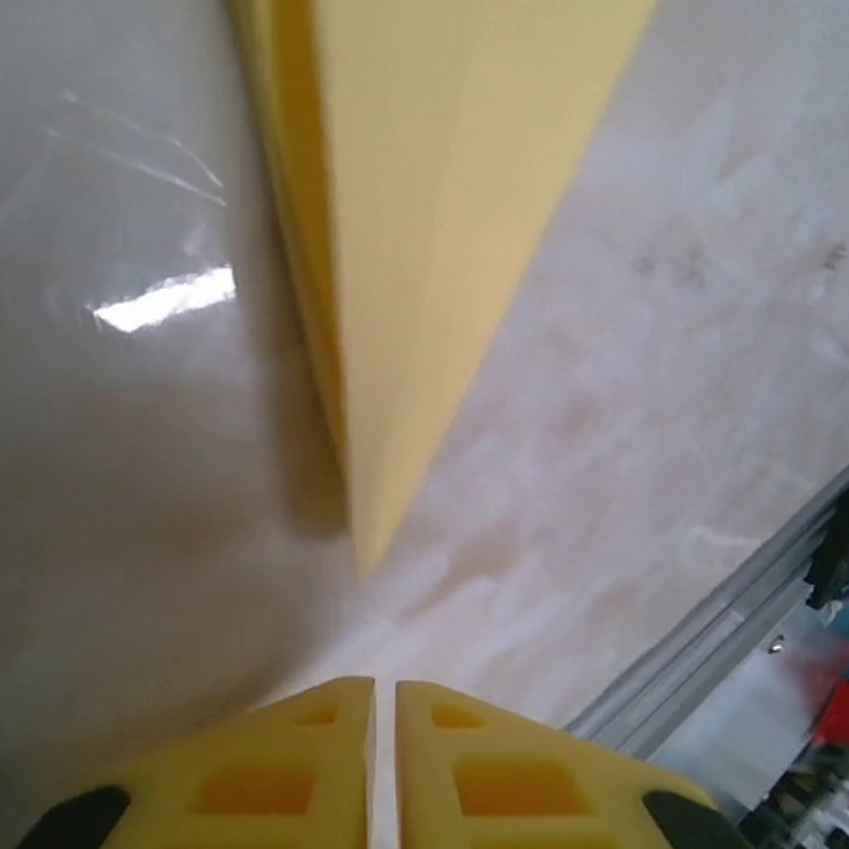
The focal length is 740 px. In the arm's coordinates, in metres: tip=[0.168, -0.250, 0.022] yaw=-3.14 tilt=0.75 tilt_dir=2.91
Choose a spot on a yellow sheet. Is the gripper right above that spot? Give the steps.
Yellow sheet: at (428, 115)
Where the gripper would land: (329, 657)
Offset right in the image ≈ 0.010 m
Offset up in the image ≈ 0.069 m
Image right, in the arm's axes = (cos(yaw), sin(yaw)) = (cos(-3.14), sin(-3.14)) = (-1.000, -0.002)
Image up, in the arm's axes = (-sin(yaw), cos(yaw)) = (0.002, -1.000)
Move = offset right × image right + offset up × image up = 0.010 × (-1.000, -0.002) + 0.069 × (0.002, -1.000) = (-0.010, -0.069) m
New position = tip + move = (0.168, -0.250) + (-0.010, -0.069) = (0.158, -0.319) m
Length of the move = √((-0.010)² + (-0.069)²) = 0.070 m
Lined up (within 0.02 m)? 0.070 ≥ 0.02, so no
